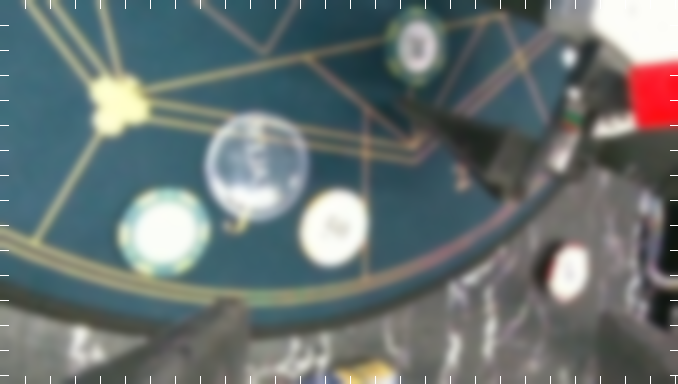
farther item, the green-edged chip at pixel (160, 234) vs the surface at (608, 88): The green-edged chip at pixel (160, 234).
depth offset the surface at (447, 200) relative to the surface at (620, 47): 20.7 cm.
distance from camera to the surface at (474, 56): 39.9 cm.
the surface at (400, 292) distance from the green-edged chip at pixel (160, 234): 14.9 cm.
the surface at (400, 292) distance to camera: 40.5 cm.
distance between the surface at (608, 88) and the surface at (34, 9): 20.8 cm.
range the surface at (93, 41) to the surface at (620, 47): 19.8 cm.
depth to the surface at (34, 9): 27.5 cm.
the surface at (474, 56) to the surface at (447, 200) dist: 8.4 cm.
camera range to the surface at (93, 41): 28.8 cm.
